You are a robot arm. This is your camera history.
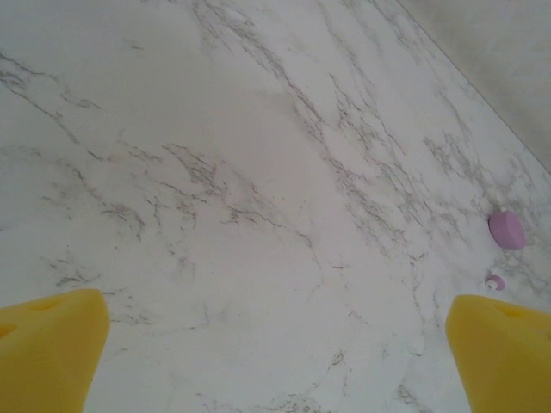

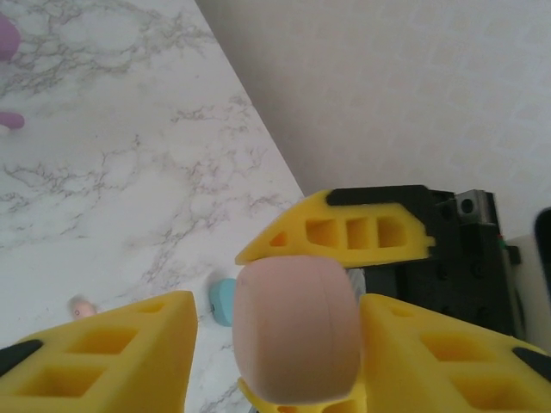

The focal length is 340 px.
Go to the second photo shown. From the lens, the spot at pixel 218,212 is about 48.0 centimeters away.
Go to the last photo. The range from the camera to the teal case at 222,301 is 40.8 centimeters.
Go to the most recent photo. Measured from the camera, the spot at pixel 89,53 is 39.9 centimeters away.
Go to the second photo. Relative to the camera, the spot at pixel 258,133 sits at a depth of 61.5 centimeters.
